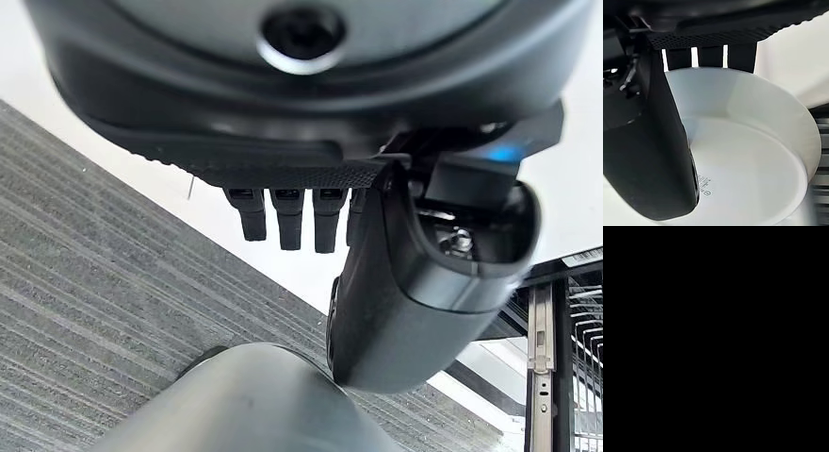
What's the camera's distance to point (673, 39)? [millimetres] 72 mm
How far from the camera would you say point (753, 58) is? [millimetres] 111 mm
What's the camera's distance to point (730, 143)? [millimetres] 109 mm
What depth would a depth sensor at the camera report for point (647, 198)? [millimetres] 84 mm
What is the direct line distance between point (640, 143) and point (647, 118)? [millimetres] 10 mm
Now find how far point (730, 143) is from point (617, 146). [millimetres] 59 mm
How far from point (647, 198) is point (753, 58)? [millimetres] 83 mm
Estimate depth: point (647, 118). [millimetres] 61 mm
